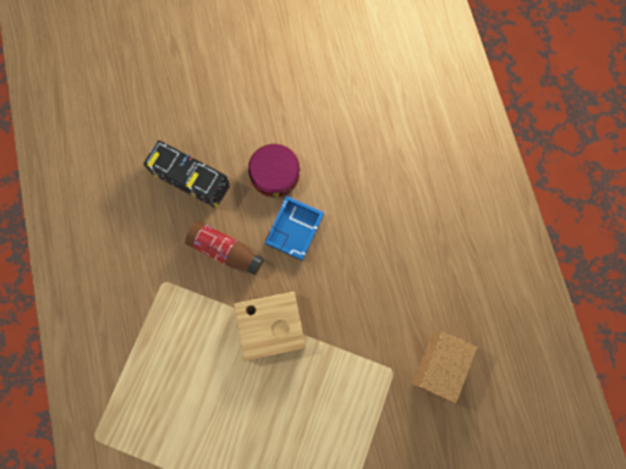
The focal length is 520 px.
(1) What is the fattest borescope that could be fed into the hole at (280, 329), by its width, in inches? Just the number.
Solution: 1.1
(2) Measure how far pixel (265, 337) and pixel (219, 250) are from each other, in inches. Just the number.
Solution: 6.0
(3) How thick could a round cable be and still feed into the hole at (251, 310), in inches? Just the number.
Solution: 0.6
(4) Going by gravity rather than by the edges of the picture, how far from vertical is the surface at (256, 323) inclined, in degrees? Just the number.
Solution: 90
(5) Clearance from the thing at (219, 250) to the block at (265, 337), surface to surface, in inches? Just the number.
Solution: 1.6
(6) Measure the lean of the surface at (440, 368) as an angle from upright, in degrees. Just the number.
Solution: 90
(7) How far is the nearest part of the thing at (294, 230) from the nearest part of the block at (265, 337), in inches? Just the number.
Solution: 2.2
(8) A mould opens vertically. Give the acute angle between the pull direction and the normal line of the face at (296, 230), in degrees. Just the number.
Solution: 0
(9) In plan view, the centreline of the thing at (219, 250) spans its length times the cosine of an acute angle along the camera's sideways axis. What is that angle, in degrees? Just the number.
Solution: 27
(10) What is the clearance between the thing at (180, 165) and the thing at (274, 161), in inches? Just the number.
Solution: 1.4
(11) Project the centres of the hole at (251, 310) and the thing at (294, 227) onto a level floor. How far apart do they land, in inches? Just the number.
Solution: 5.9
